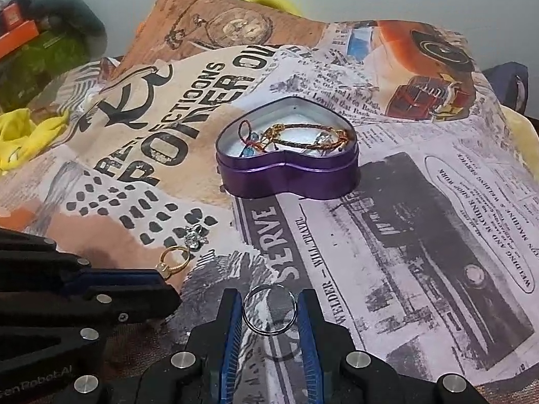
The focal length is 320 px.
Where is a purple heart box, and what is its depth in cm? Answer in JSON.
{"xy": [287, 170], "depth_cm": 21.1}
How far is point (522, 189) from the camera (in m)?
0.201
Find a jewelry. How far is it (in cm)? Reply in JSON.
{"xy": [264, 286], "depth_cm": 16.5}
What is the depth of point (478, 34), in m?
1.004
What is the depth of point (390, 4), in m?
1.044
